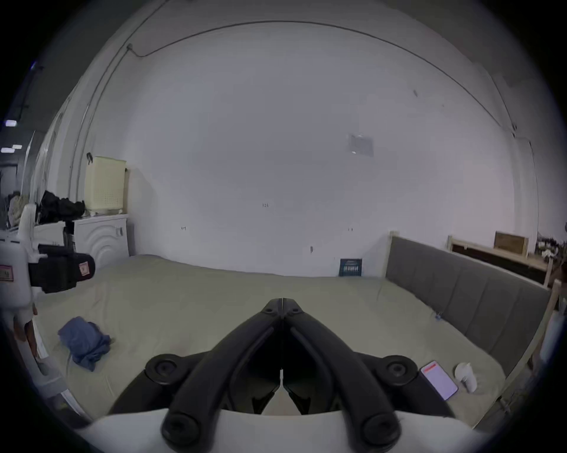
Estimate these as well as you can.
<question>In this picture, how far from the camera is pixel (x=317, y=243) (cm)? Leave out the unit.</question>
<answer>114.7</answer>
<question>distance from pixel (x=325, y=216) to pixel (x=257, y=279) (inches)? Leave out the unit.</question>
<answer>24.2</answer>
